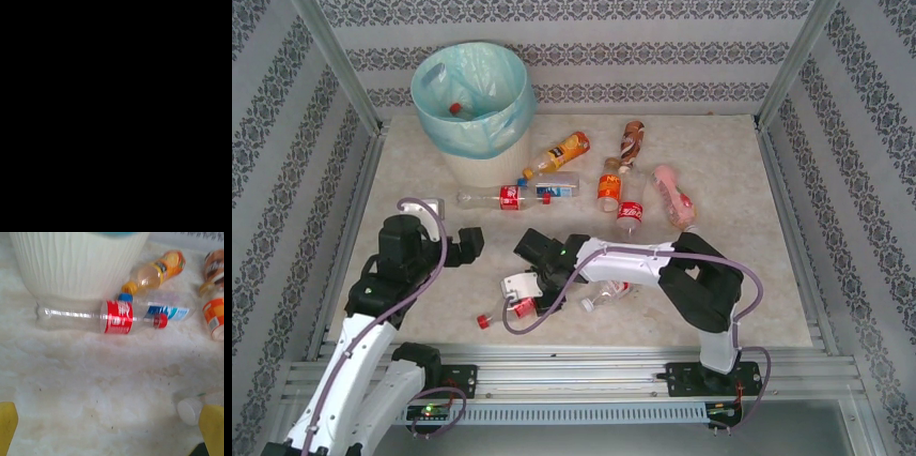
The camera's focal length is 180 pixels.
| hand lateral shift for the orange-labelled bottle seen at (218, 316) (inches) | right: 9.4 |
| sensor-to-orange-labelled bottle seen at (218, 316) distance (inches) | 15.5 |
